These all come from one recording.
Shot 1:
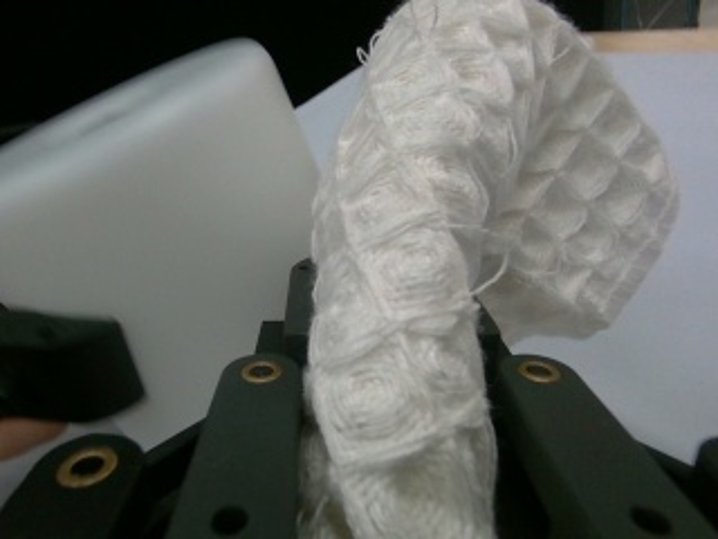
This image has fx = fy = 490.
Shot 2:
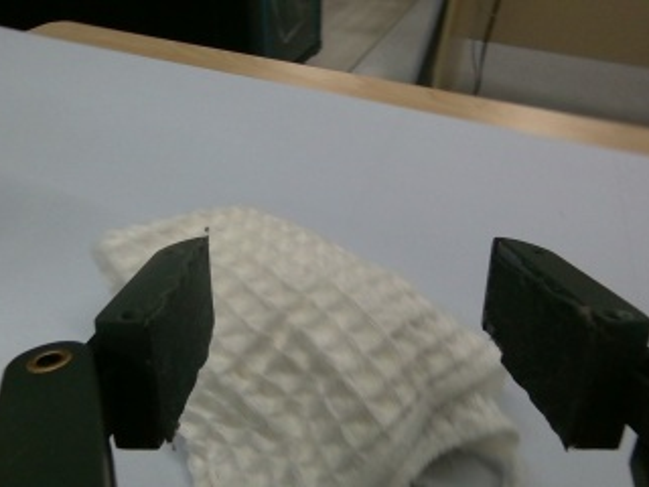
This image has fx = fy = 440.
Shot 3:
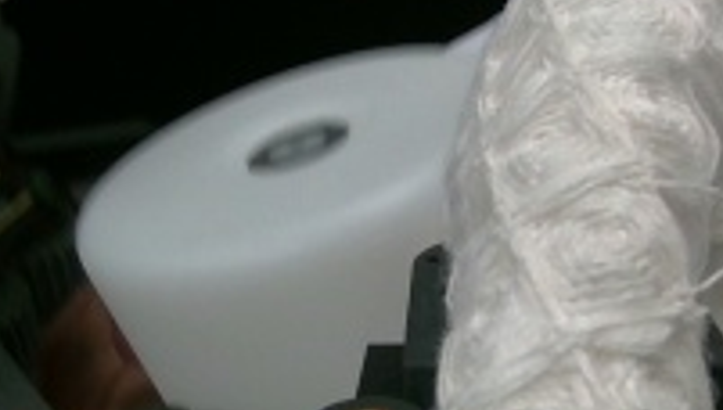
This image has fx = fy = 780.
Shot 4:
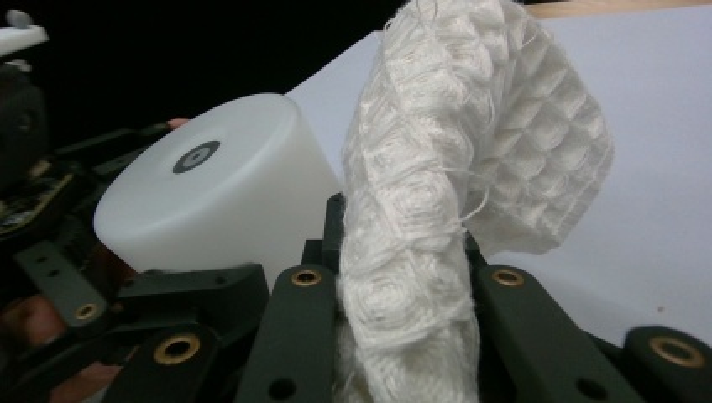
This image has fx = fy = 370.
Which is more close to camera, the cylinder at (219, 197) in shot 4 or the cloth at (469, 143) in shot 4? The cloth.
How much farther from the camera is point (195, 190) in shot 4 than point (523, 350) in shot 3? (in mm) 60 millimeters.
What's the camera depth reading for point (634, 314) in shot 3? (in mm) ~63 millimeters.
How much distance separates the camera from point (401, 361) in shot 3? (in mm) ~91 millimeters.
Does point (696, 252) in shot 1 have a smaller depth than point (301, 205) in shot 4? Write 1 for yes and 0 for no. 0
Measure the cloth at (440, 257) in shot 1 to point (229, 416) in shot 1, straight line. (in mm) ~35 millimeters.
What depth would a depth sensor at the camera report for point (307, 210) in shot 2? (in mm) ~276 millimeters.
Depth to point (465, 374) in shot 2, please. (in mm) ~175 millimeters.
